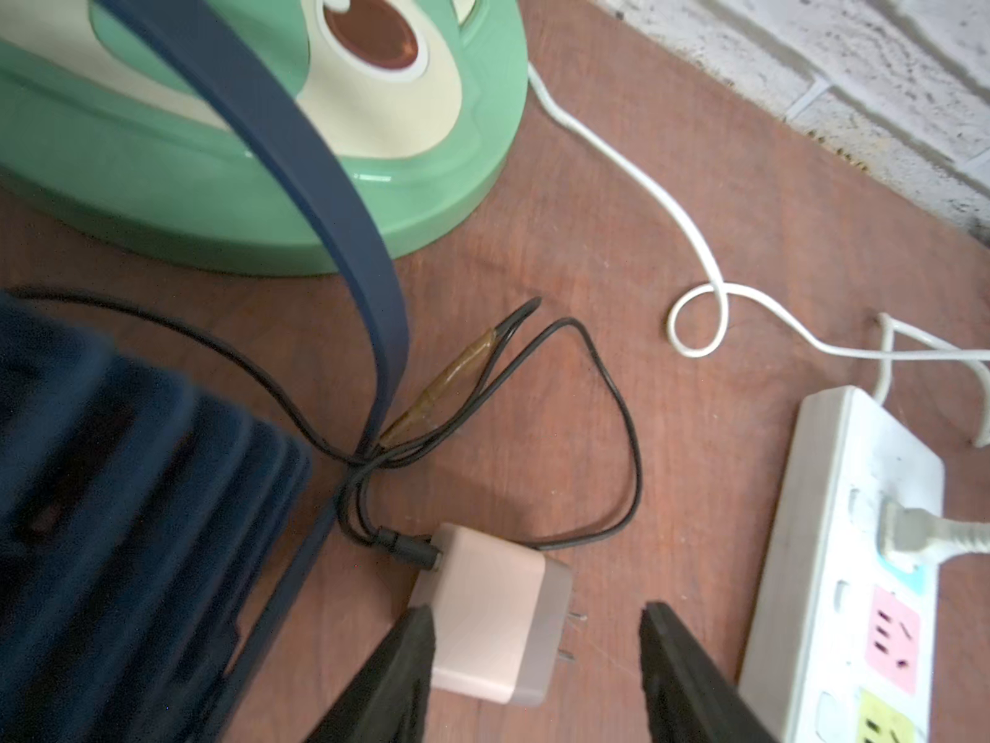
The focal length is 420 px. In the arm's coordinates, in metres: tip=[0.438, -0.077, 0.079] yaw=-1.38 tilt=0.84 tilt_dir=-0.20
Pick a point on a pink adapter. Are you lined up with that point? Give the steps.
Pink adapter: at (495, 617)
Spot straight below the gripper: (494, 586)
Offset right in the picture ≈ 0.000 m
Offset up in the picture ≈ -0.008 m
Picture right, in the arm's axes = (cos(yaw), sin(yaw)) = (cos(-1.38), sin(-1.38)) = (0.190, -0.982)
Picture up, in the arm's axes = (-sin(yaw), cos(yaw)) = (0.982, 0.190)
Move = offset right · picture right + offset up · picture up = 0.000 · (0.190, -0.982) + (-0.008) · (0.982, 0.190) = (-0.008, -0.002) m
Goal = tip + move = (0.438, -0.077) + (-0.008, -0.002) = (0.430, -0.079) m
Distance to move = √((-0.008)² + (-0.002)²) = 0.008 m
Lined up (within 0.02 m)? 0.008 < 0.02, so yes
